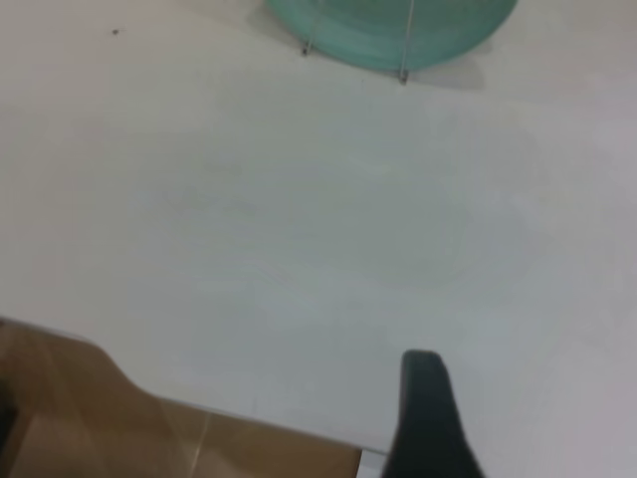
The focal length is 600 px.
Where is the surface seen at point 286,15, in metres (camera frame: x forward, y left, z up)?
(0.499, 0.022, 0.187)

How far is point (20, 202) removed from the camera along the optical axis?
43.9cm

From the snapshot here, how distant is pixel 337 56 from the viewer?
0.50 meters

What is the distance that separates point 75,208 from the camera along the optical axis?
1.446ft

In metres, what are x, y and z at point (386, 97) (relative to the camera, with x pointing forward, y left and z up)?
(0.497, -0.060, 0.120)

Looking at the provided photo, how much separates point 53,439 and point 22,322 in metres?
0.66

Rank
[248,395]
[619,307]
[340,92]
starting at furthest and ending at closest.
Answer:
[340,92] → [619,307] → [248,395]

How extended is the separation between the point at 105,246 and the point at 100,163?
6.7 centimetres

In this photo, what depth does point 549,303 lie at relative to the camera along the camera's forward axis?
1.450 ft

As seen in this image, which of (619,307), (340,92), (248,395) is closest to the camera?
(248,395)

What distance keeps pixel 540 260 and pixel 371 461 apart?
0.634ft

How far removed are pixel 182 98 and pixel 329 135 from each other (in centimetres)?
12.0

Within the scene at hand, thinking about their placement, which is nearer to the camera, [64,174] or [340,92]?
[64,174]

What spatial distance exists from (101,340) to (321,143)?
218 mm

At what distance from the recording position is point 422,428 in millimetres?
94

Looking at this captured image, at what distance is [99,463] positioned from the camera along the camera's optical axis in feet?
3.17

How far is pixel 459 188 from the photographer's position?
471mm

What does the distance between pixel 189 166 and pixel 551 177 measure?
0.28 m

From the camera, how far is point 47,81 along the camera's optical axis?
0.48 meters

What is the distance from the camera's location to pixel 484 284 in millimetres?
443

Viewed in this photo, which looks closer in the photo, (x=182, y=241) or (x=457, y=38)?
(x=182, y=241)

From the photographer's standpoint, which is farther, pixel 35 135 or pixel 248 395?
pixel 35 135

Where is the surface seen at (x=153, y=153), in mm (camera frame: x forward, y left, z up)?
(462, 121, 68)
